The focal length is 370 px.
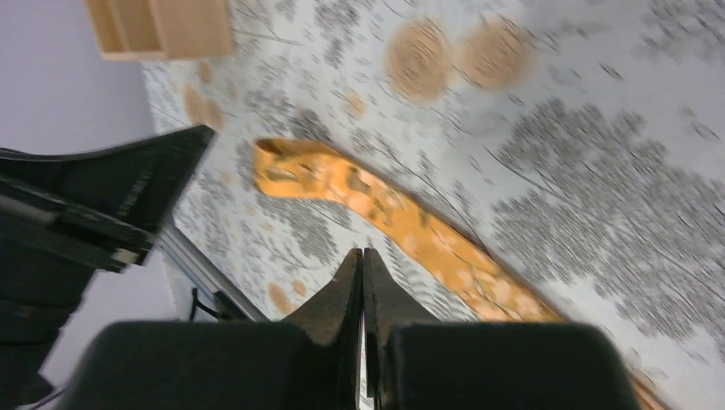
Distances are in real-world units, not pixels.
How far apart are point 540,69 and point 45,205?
25.2 cm

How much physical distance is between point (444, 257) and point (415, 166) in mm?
56

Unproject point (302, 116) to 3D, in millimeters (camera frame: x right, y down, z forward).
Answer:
(-46, -67, 268)

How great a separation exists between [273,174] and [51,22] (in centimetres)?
40.4

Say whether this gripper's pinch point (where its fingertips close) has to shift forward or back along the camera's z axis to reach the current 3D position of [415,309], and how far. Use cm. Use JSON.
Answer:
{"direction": "back", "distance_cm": 6.6}

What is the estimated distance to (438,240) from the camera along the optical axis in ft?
0.70

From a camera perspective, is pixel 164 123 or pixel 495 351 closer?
pixel 495 351

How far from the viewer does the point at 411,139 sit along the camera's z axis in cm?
21.0

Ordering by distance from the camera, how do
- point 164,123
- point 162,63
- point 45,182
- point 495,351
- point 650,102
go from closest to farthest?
point 495,351 → point 650,102 → point 45,182 → point 162,63 → point 164,123

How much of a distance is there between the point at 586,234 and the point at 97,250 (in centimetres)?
24.9

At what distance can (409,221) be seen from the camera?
0.23m

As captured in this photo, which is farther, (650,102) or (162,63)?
(162,63)

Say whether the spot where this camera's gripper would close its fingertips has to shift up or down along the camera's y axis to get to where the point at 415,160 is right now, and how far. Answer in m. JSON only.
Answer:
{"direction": "up", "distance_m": 0.047}

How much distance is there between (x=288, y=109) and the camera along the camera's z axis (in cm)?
27.5

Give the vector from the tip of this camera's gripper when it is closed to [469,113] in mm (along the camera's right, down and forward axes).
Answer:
(52, -65, 32)

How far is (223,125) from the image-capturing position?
0.35m

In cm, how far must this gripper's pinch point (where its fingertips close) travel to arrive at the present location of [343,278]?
4.3

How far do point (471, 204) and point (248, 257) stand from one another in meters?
0.30

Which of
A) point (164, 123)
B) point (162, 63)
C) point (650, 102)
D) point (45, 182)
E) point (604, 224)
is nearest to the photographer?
point (650, 102)

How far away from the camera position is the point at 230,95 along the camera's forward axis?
0.32m

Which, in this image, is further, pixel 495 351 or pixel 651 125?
pixel 651 125

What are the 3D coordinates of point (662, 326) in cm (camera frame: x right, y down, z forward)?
(12.7, 5.0, 15.7)

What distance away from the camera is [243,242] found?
420 millimetres

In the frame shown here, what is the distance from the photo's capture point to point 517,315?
0.640ft

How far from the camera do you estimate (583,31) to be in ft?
0.46

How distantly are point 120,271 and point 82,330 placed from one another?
584 mm

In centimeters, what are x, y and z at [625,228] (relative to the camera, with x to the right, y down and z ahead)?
(10.8, 0.8, 15.3)
